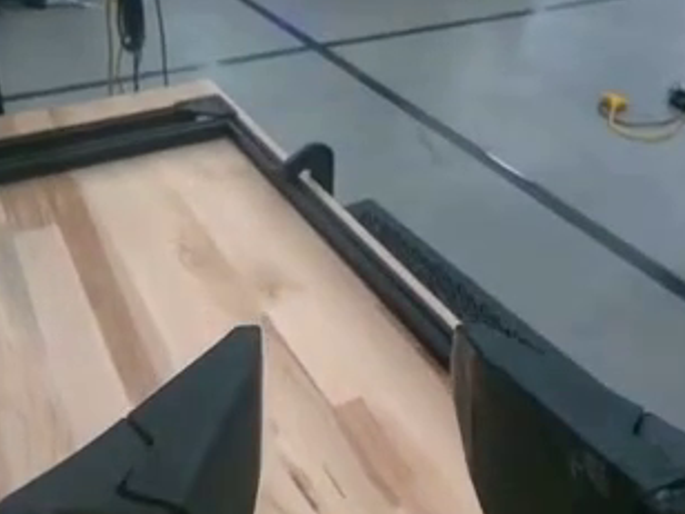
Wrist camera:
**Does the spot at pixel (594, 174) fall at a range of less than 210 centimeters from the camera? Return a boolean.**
false

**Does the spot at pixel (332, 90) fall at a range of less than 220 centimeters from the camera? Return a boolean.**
false

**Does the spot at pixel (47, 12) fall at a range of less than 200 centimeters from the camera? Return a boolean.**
false

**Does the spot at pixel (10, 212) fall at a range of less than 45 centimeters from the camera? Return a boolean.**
false

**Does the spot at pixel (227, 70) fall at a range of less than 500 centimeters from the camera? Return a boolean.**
true

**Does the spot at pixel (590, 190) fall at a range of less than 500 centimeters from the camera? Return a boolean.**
true

